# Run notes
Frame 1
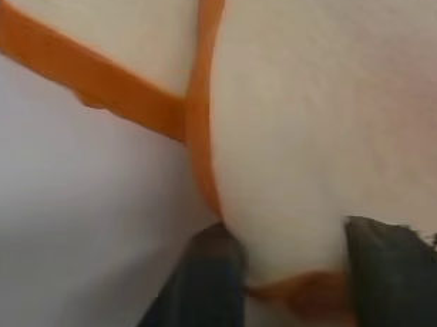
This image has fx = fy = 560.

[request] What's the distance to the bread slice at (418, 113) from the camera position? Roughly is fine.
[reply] 136 mm
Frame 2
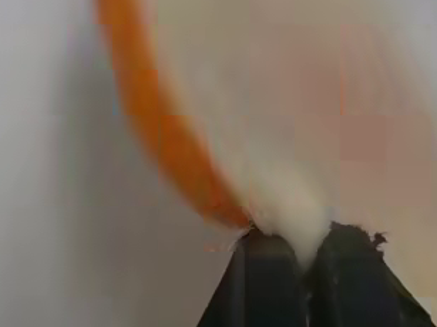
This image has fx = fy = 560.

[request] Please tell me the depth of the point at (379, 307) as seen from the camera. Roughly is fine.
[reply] 67 mm
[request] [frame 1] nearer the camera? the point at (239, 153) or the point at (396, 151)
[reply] the point at (239, 153)
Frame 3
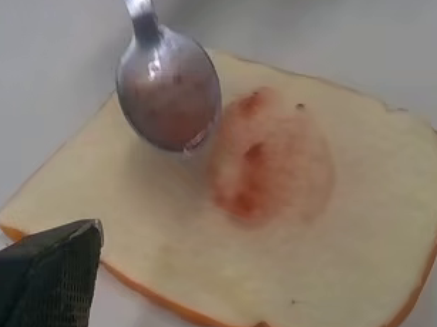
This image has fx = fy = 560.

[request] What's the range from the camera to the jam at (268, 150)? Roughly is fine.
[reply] 201 mm
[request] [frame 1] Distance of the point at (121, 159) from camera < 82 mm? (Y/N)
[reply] N
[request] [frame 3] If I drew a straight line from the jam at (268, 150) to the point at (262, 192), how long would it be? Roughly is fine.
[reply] 19 mm
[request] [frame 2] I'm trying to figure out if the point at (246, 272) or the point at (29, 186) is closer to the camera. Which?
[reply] the point at (246, 272)
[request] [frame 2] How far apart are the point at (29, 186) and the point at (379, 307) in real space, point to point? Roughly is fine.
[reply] 134 mm
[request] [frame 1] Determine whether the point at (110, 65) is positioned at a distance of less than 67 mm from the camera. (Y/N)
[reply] N
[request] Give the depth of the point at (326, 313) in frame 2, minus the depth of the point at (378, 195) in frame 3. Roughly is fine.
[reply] -114 mm
